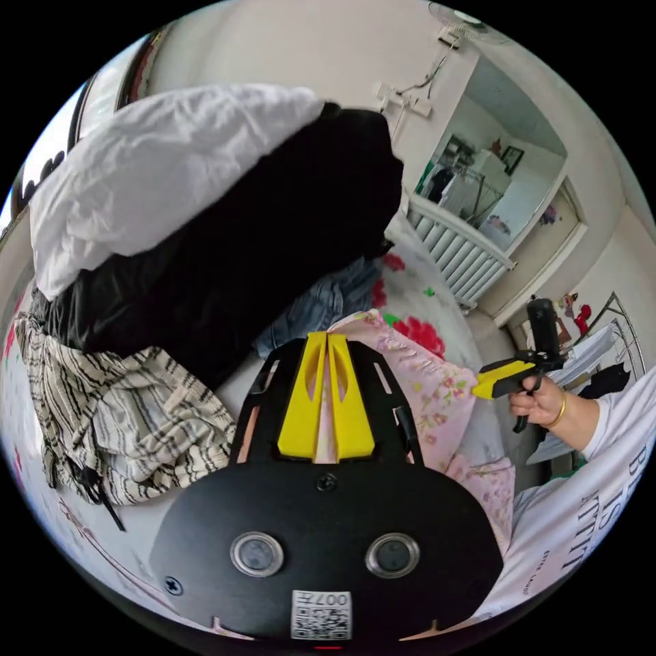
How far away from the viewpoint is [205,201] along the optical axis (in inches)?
5.99

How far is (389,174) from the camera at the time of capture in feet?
0.89

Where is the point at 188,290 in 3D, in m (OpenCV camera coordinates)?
(-0.175, -0.054, 0.197)

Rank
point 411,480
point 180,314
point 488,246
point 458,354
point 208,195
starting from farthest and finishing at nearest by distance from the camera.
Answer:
1. point 488,246
2. point 458,354
3. point 180,314
4. point 208,195
5. point 411,480

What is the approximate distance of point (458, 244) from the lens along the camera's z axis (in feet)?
3.94

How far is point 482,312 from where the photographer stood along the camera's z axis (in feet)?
6.91

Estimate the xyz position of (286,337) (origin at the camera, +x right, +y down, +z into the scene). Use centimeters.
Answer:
(-6.7, 0.7, 29.5)

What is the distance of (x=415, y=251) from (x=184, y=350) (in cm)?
75.2

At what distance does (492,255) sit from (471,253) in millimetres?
197

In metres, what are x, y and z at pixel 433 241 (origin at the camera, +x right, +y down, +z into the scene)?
(0.781, -0.689, 1.226)

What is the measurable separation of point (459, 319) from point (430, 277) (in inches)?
6.98

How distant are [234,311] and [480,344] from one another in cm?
238.3

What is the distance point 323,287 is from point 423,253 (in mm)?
559

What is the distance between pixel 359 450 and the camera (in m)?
0.06

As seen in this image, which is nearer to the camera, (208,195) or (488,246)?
(208,195)

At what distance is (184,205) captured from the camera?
0.14m

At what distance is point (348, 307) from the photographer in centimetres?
34.0

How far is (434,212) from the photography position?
3.305ft

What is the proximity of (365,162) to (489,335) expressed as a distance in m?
2.61

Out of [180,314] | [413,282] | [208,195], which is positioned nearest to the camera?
[208,195]

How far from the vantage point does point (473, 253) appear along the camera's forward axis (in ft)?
4.03

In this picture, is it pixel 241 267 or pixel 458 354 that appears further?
pixel 458 354

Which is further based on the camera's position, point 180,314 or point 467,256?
point 467,256
